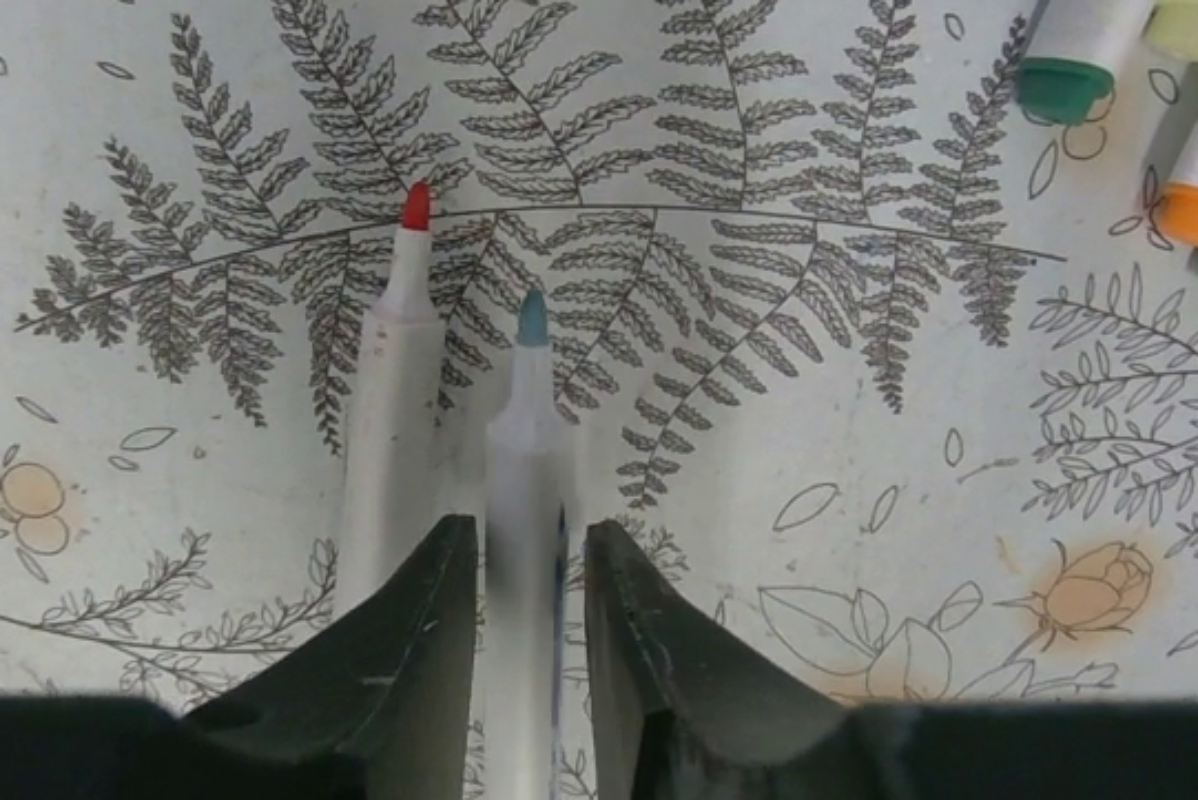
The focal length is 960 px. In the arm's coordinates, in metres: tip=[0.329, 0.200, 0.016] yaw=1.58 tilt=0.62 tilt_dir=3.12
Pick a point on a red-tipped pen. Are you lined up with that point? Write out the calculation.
Red-tipped pen: at (419, 191)
Where the gripper would land if lowered vertically: (530, 532)
Gap right in the picture ≈ -0.016 m
Gap up in the picture ≈ 0.053 m
Picture right, in the arm's axes = (cos(yaw), sin(yaw)) = (cos(1.58), sin(1.58)) = (-0.009, 1.000)
Picture up, in the arm's axes = (-sin(yaw), cos(yaw)) = (-1.000, -0.009)
Move = gap right × picture right + gap up × picture up = -0.016 × (-0.009, 1.000) + 0.053 × (-1.000, -0.009) = (-0.053, -0.016) m
Target = tip + move = (0.329, 0.200) + (-0.053, -0.016) = (0.276, 0.184) m
Length of the move = √((-0.053)² + (-0.016)²) = 0.055 m
Lined up (within 0.02 m)? 0.055 ≥ 0.02, so no
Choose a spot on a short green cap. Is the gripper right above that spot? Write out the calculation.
Short green cap: at (1057, 83)
Where the gripper would land if lowered vertically: (530, 532)
Gap right in the picture ≈ 0.077 m
Gap up in the picture ≈ 0.067 m
Picture right, in the arm's axes = (cos(yaw), sin(yaw)) = (cos(1.58), sin(1.58)) = (-0.009, 1.000)
Picture up, in the arm's axes = (-sin(yaw), cos(yaw)) = (-1.000, -0.009)
Move = gap right × picture right + gap up × picture up = 0.077 × (-0.009, 1.000) + 0.067 × (-1.000, -0.009) = (-0.068, 0.076) m
Target = tip + move = (0.329, 0.200) + (-0.068, 0.076) = (0.261, 0.276) m
Length of the move = √((-0.068)² + 0.076²) = 0.102 m
Lined up (within 0.02 m)? 0.102 ≥ 0.02, so no
